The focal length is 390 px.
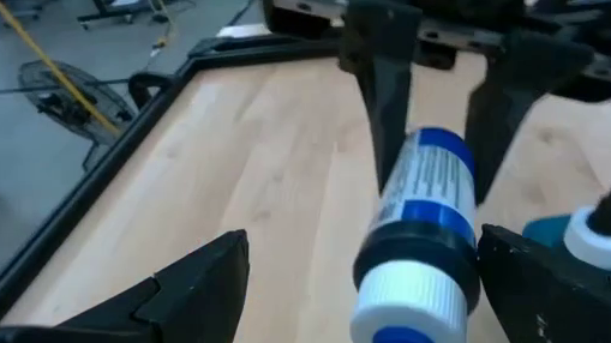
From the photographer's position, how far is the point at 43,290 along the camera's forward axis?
345mm

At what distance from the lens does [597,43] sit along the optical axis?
0.500 ft

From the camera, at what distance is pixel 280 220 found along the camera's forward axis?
35.1cm

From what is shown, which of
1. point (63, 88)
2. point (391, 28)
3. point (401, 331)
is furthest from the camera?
point (63, 88)

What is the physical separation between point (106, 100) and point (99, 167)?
165.3 cm

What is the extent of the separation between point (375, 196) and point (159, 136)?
1.005 feet

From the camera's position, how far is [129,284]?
329 millimetres

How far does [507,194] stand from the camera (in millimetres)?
319

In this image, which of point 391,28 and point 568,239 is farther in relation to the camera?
point 568,239

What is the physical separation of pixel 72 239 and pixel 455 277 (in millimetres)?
404

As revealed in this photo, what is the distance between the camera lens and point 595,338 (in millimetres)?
62

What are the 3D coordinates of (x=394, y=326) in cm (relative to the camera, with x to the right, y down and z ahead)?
(1.9, 3.2, 8.0)

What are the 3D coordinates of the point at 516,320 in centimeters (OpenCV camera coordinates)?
(4.7, 3.3, 8.4)

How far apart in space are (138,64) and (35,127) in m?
0.93

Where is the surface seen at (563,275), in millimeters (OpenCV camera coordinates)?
(48, 19, 70)

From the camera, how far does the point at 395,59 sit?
0.482ft

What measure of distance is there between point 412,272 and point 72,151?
108.99 inches

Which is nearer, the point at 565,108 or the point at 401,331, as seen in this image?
the point at 401,331

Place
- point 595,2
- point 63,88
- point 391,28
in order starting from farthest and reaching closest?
1. point 63,88
2. point 595,2
3. point 391,28

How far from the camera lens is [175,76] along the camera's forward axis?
0.60m

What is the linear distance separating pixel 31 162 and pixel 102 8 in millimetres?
2813

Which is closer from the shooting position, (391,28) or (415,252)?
(415,252)

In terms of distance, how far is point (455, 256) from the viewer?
85 millimetres
